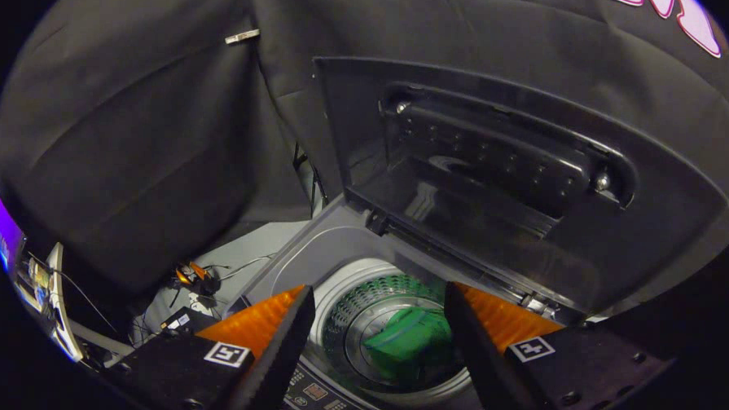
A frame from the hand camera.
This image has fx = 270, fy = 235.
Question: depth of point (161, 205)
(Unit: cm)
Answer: 79.3 centimeters

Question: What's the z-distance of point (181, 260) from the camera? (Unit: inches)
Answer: 40.8 inches

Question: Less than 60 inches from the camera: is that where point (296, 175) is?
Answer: yes

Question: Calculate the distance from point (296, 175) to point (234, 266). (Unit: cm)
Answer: 54.7 centimeters

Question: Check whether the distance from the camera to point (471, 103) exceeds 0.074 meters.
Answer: yes

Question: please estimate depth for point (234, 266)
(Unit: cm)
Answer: 107.4 centimeters

